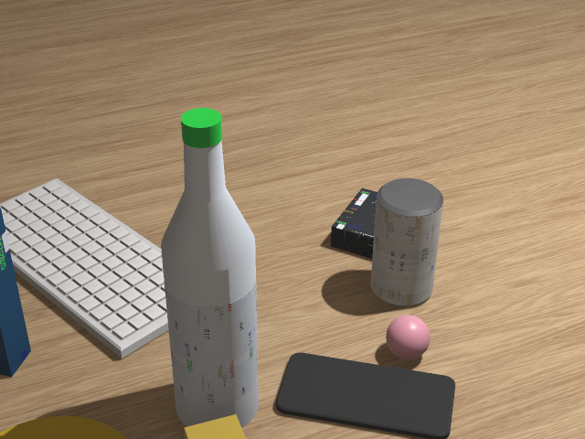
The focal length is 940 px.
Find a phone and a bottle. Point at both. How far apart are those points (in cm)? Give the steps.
Phone: pixel (367, 395), depth ≈ 86.8 cm
Bottle: pixel (210, 285), depth ≈ 73.9 cm
Offset in the image plane ≈ 17.3 cm
Depth offset = 86.8 − 73.9 = 12.9 cm
Distance = √(offset in the image plane² + depth offset²) = √(17.3² + 12.9²) = 21.6 cm
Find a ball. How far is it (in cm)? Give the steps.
Pixel: (408, 337)
Edges: (392, 321), (423, 352)
Size in the image = √((423 − 392)² + (352 − 321)²) = 44 px
Actual size ≈ 4.1 cm
Depth = focal length × actual size / size in the image = 940 × 4.1 / 44 = 87.6 cm
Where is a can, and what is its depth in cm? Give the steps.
Pixel: (406, 240)
Edges: (400, 306), (411, 178)
Size in the image = √((411 − 400)² + (306 − 178)²) = 128 px
Actual size ≈ 13.3 cm
Depth = focal length × actual size / size in the image = 940 × 13.3 / 128 = 97.7 cm
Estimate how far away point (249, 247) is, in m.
0.748
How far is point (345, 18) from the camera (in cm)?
158.1
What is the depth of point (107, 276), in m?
0.992
